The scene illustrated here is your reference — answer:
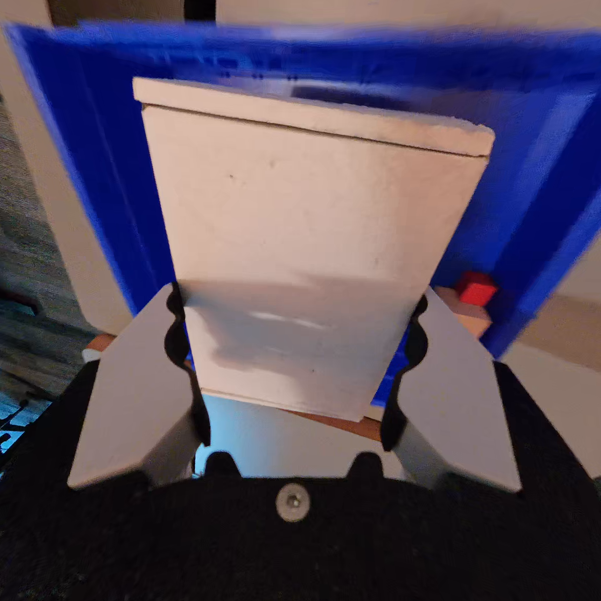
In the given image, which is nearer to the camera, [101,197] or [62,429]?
[62,429]

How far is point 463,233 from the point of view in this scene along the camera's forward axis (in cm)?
23.0

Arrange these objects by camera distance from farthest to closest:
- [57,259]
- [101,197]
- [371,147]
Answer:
1. [57,259]
2. [101,197]
3. [371,147]

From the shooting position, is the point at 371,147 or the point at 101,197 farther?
the point at 101,197

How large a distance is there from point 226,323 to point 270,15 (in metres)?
0.188

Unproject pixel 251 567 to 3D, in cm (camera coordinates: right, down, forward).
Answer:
(-0.8, 4.0, 4.1)

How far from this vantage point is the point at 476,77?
6.33 inches

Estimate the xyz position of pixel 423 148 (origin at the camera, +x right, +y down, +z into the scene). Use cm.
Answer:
(3.6, -4.4, 8.5)

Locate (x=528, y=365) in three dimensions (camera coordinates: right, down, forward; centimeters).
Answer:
(24.1, 7.0, 30.2)

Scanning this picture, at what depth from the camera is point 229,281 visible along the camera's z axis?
0.119 metres

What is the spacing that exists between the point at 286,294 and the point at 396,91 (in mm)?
159

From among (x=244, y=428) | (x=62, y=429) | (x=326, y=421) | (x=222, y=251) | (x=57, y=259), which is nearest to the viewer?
(x=62, y=429)

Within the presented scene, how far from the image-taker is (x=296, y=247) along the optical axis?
106mm

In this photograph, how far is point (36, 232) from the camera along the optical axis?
50.08 inches

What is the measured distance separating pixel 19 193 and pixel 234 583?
5.495ft

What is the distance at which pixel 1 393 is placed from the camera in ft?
8.348

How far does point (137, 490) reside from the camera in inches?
2.12

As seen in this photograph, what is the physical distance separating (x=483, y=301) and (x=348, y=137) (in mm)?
214

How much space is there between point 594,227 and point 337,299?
0.167 m

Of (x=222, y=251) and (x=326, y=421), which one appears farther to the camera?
(x=326, y=421)

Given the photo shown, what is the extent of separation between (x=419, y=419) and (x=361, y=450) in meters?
0.427

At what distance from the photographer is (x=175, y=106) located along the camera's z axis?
8.4 centimetres

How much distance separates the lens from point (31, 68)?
0.122m
